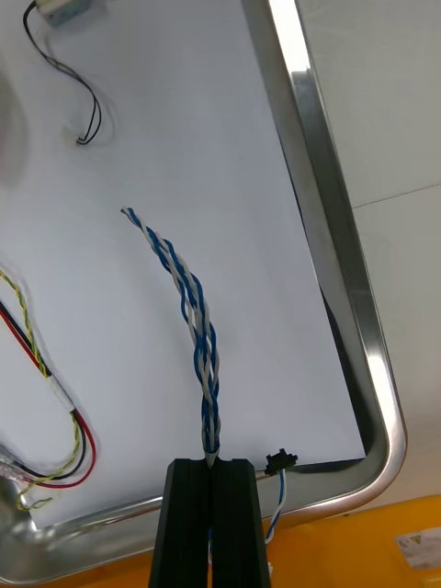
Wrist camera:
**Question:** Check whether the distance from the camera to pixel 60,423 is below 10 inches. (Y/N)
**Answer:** Y

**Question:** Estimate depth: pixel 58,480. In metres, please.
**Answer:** Around 0.225 metres.

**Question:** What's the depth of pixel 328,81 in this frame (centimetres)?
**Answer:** I'd say 17.7 centimetres.

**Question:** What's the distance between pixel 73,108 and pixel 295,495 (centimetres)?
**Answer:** About 23.5 centimetres apart.

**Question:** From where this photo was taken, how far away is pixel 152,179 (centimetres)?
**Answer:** Roughly 18.4 centimetres.

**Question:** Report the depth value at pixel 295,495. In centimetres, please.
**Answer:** Approximately 20.1 centimetres.

